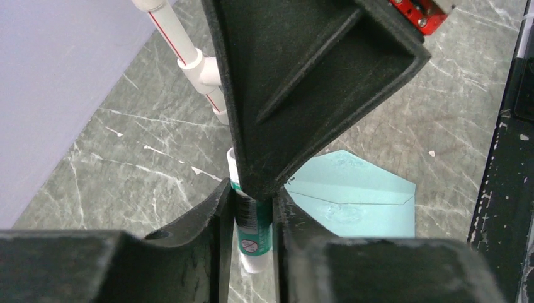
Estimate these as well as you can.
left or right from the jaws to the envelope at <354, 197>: right
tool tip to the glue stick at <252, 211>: 21 mm
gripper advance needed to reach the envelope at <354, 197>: 131 mm
